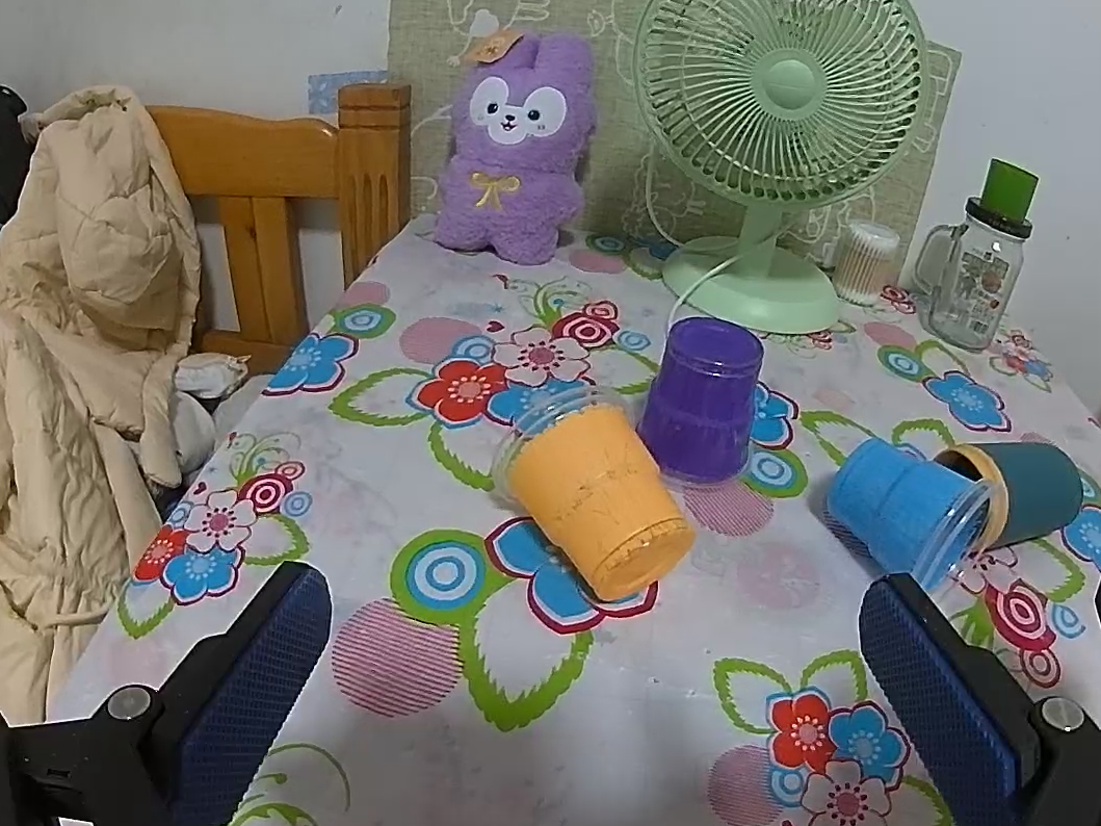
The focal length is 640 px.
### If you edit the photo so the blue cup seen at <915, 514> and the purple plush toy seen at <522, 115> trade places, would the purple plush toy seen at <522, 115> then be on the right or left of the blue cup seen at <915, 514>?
Right.

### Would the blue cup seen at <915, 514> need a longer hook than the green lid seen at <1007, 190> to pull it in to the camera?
No.

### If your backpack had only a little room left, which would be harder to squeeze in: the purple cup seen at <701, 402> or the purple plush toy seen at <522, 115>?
The purple plush toy.

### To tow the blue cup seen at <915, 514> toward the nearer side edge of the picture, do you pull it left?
No.

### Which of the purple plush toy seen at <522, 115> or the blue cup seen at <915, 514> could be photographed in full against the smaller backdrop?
The blue cup.

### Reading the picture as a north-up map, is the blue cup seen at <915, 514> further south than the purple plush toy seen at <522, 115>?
Yes.

